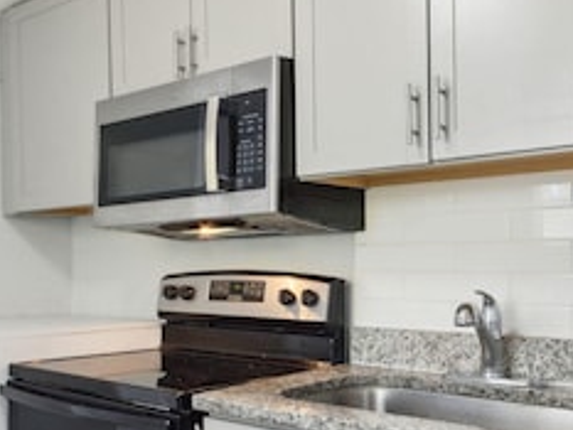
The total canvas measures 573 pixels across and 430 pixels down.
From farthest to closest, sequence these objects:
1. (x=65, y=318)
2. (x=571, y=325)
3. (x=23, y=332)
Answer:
1. (x=65, y=318)
2. (x=23, y=332)
3. (x=571, y=325)

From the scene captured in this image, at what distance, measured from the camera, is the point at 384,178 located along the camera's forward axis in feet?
6.44

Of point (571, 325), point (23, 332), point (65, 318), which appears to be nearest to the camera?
point (571, 325)

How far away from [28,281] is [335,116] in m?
1.74

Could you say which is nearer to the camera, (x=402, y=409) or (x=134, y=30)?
(x=402, y=409)

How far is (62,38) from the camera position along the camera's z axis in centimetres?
266

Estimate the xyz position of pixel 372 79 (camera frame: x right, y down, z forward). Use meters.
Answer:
(0.21, -0.32, 1.76)

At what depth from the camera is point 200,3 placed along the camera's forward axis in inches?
84.9

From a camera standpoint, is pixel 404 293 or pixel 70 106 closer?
pixel 404 293

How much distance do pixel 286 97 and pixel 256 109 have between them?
0.08m

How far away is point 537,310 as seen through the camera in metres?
1.80

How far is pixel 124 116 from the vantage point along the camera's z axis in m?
2.31

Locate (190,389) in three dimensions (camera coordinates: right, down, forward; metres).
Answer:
(-0.22, 0.41, 1.70)

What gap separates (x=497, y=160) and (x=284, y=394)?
72cm

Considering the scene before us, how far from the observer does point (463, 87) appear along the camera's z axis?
1618 millimetres

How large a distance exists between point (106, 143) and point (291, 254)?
2.28 ft

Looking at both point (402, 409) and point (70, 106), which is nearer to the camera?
point (402, 409)

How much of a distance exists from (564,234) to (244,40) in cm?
99

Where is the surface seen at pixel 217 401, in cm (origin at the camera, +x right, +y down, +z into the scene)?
(-15, 41, 159)

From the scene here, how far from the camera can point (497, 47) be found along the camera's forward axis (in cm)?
157

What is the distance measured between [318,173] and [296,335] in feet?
1.86

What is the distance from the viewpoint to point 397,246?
81.2 inches

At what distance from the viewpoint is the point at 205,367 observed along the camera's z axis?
2.09m
